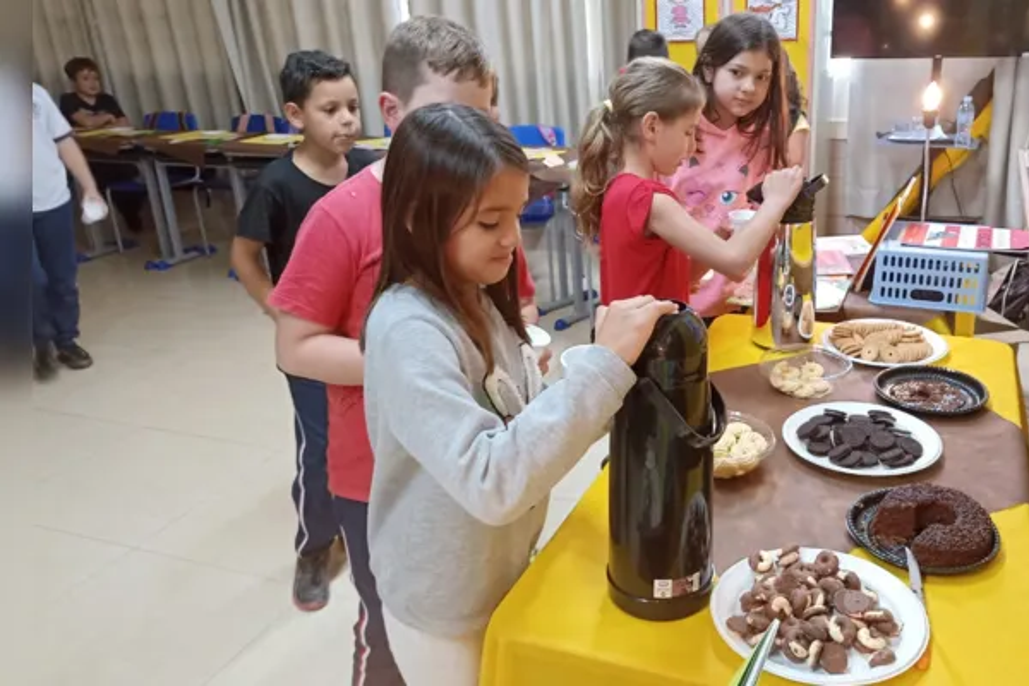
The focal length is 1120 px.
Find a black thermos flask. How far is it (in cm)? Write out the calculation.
Location: (666, 477)
Opposite edges: (652, 618), (679, 306)
Apparent size = sqrt((679 - 652)^2 + (618 - 306)^2) = 313 px
Real size ≈ 38.7 cm
Distance = focal length * real size / apparent size = 1120 * 38.7 / 313 = 138.5 cm
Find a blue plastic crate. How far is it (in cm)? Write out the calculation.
Location: (930, 278)
Opposite edges: (875, 275), (988, 283)
Apparent size = sqrt((988 - 875)^2 + (283 - 275)^2) = 113 px
Real size ≈ 25.0 cm
Distance = focal length * real size / apparent size = 1120 * 25.0 / 113 = 247.8 cm
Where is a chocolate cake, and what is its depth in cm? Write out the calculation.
Location: (933, 525)
Opposite edges: (877, 511), (993, 539)
Apparent size = sqrt((993 - 877)^2 + (539 - 511)^2) = 119 px
Real size ≈ 16.4 cm
Distance = focal length * real size / apparent size = 1120 * 16.4 / 119 = 154.4 cm
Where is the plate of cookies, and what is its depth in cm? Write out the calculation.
Location: (861, 439)
Opposite edges: (781, 429), (942, 450)
Apparent size = sqrt((942 - 781)^2 + (450 - 429)^2) = 162 px
Real size ≈ 25.8 cm
Distance = focal length * real size / apparent size = 1120 * 25.8 / 162 = 178.4 cm
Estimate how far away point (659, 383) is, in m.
1.36
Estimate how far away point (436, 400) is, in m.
1.36
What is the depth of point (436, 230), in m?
1.45
